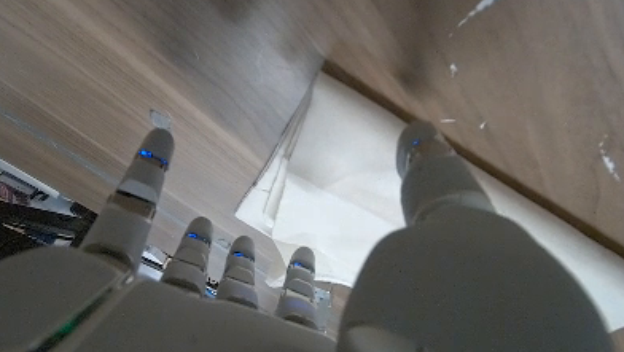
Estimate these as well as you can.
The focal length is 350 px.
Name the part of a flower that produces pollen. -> The anther
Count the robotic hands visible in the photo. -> There is one robotic hand in view.
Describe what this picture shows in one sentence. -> A pale robotic hand with blue lights on its fingers reaches over a folded white cloth lying on a wooden surface.
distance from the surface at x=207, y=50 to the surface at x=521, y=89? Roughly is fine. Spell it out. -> One hundred forty-three millimetres
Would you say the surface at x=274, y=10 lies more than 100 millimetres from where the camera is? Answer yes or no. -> Yes
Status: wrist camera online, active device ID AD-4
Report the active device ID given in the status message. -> The active device ID is AD-4.
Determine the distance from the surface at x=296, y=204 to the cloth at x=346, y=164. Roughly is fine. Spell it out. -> Seventy-six millimetres
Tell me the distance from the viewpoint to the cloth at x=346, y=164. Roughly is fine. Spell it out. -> One hundred eighty-six millimetres
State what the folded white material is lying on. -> The folded white material is lying on a wood-grain surface.
